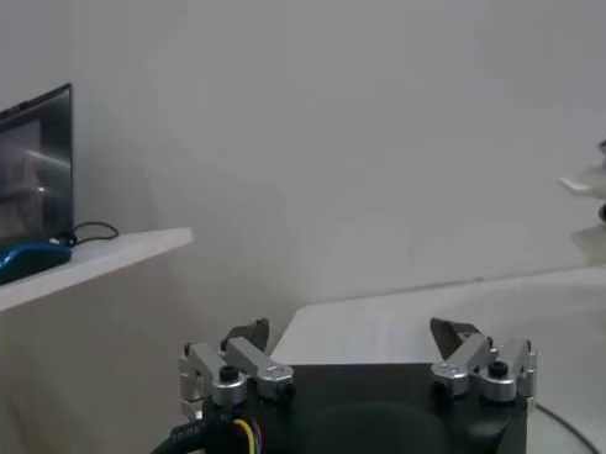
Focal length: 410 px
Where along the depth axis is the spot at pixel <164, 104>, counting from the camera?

The scene depth at the spot at pixel <164, 104> is 0.775 metres.

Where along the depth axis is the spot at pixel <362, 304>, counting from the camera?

The scene depth at the spot at pixel <362, 304> is 0.717 metres.

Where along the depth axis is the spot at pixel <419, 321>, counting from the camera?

The scene depth at the spot at pixel <419, 321> is 0.601 metres.

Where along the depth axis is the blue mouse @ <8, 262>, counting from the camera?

The scene depth at the blue mouse @ <8, 262> is 0.388 metres.

